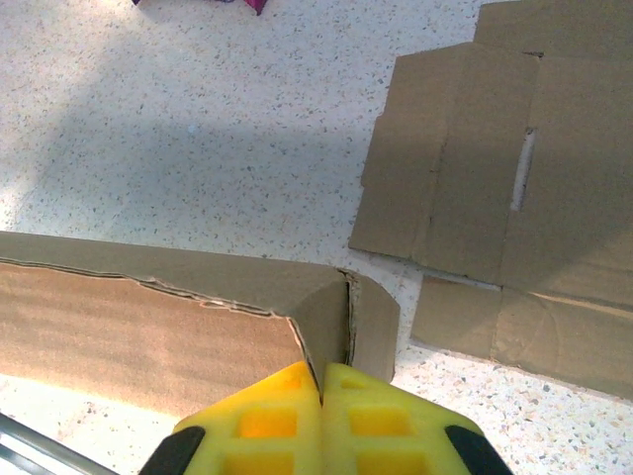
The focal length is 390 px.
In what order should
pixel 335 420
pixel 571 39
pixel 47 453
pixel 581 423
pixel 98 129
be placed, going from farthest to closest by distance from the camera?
1. pixel 98 129
2. pixel 47 453
3. pixel 571 39
4. pixel 581 423
5. pixel 335 420

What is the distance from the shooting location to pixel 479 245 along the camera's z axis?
0.255m

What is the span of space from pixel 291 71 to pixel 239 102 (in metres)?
0.051

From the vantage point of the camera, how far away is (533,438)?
22.4cm

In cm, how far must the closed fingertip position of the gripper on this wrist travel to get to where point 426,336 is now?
17.5

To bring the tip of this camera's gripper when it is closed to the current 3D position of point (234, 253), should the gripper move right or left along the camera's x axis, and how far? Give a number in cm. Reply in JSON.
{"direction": "left", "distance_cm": 6.6}

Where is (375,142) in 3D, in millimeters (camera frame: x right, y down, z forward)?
(43, -74, 289)

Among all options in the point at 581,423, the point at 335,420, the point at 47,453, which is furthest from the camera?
the point at 47,453

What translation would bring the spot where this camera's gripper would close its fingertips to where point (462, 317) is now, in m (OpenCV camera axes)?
(0.091, 0.014, 0.155)

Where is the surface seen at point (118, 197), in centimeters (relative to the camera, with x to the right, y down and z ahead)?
(-17.9, -4.0, 34.6)

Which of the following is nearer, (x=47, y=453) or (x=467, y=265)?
(x=467, y=265)

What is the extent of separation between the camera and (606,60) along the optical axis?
0.841 feet

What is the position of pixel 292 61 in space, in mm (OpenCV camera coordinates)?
(-22, -151, 324)

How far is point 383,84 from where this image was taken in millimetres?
297

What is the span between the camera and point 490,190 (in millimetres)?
260

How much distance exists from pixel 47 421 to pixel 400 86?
1.287ft

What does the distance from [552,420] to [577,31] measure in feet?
0.842

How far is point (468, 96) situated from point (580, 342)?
178 millimetres

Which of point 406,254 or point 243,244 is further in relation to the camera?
point 243,244

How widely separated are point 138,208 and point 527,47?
13.01 inches

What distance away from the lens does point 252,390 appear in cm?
7.7

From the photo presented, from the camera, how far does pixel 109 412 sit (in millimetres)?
305

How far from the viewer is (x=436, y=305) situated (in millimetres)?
254

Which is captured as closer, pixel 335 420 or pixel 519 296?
pixel 335 420

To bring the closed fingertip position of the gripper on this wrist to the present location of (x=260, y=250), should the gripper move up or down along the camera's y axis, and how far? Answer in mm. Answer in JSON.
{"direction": "up", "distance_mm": 27}

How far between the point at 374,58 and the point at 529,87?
11.5 centimetres

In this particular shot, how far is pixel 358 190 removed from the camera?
286mm
